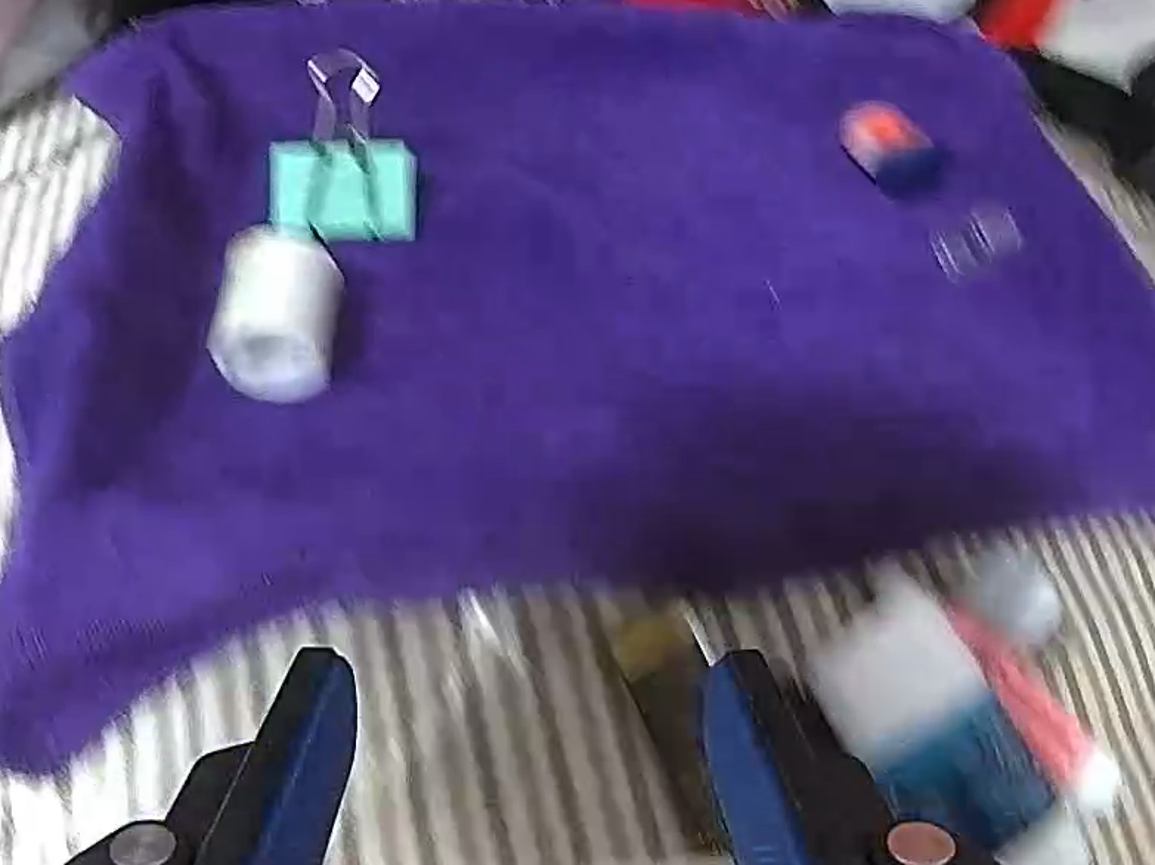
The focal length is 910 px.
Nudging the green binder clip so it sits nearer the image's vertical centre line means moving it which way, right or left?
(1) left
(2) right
(2) right
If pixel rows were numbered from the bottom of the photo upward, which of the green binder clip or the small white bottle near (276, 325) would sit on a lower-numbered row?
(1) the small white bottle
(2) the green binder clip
(1) the small white bottle
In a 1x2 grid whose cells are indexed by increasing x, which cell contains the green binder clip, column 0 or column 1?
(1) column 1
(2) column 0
(2) column 0
